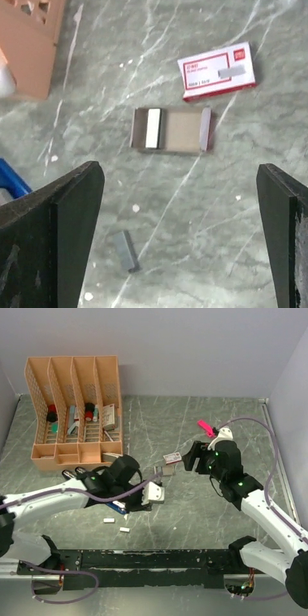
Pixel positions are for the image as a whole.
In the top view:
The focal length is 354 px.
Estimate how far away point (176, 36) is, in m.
0.349
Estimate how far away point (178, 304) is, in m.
0.298
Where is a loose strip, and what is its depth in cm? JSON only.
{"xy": [125, 251], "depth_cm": 31.7}
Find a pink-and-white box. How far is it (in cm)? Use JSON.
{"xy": [216, 70], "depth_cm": 31.5}
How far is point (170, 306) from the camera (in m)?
0.300
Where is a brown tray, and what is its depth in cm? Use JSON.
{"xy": [178, 132], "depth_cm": 32.7}
